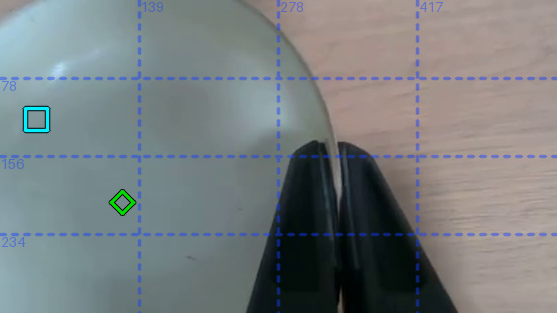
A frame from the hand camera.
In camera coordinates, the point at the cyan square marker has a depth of 17.2cm.
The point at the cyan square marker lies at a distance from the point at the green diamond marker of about 4.9cm.
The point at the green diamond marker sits 16.1cm from the camera.
